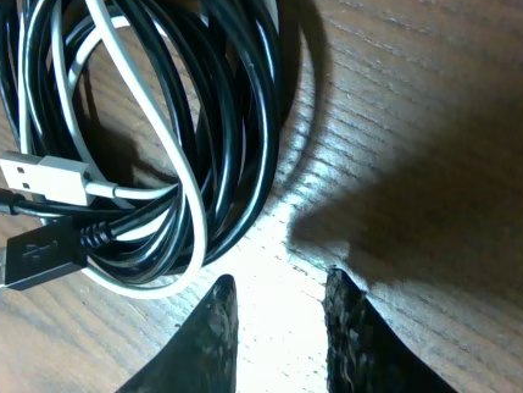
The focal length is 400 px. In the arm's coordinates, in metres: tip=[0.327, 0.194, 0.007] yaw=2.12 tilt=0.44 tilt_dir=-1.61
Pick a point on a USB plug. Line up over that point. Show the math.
USB plug: pixel (44, 254)
Spot straight below the gripper: (294, 285)
Gap right in the picture ≈ -0.063 m
Gap up in the picture ≈ 0.008 m
Picture right, in the arm's axes = (cos(yaw), sin(yaw)) = (cos(2.12), sin(2.12)) = (-0.522, 0.853)
Picture up, in the arm's axes = (-sin(yaw), cos(yaw)) = (-0.853, -0.522)
Move = gap right * picture right + gap up * picture up = -0.063 * (-0.522, 0.853) + 0.008 * (-0.853, -0.522) = (0.026, -0.058) m
Goal = tip + move = (0.327, 0.194) + (0.026, -0.058) = (0.353, 0.136) m
Distance to move = sqrt(0.026^2 + (-0.058)^2) = 0.064 m
Lined up before the move (within 0.02 m)? 0.064 >= 0.02, so no
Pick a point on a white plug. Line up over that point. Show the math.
White plug: pixel (49, 177)
Spot straight below the gripper: (294, 285)
Gap right in the picture ≈ -0.066 m
Gap up in the picture ≈ 0.029 m
Picture right, in the arm's axes = (cos(yaw), sin(yaw)) = (cos(2.12), sin(2.12)) = (-0.522, 0.853)
Picture up, in the arm's axes = (-sin(yaw), cos(yaw)) = (-0.853, -0.522)
Move = gap right * picture right + gap up * picture up = -0.066 * (-0.522, 0.853) + 0.029 * (-0.853, -0.522) = (0.010, -0.071) m
Goal = tip + move = (0.327, 0.194) + (0.010, -0.071) = (0.337, 0.123) m
Distance to move = sqrt(0.010^2 + (-0.071)^2) = 0.072 m
Lined up before the move (within 0.02 m)? 0.072 >= 0.02, so no
